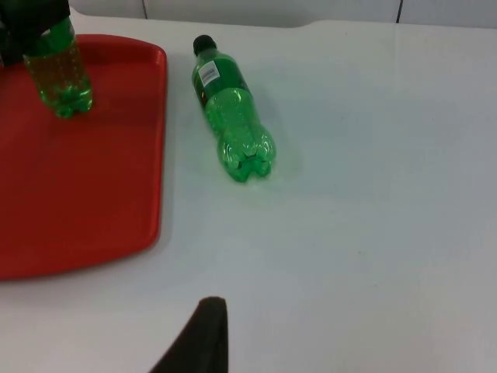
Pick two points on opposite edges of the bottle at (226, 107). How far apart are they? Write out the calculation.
Actual size ≈ 5.6 cm
Edges: (205, 115), (252, 99)
Size in the image = √((252 - 205)² + (115 - 99)²) = 50 px
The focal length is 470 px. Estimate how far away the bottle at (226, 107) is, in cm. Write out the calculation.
Depth = focal length · actual size / size in the image = 470 · 5.6 / 50 = 52.6 cm
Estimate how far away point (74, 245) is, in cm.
46.9
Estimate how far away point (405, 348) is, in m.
0.391
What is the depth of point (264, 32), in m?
0.712
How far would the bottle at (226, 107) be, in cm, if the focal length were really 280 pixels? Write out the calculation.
Depth = focal length · actual size / size in the image = 280 · 5.6 / 50 = 31.4 cm
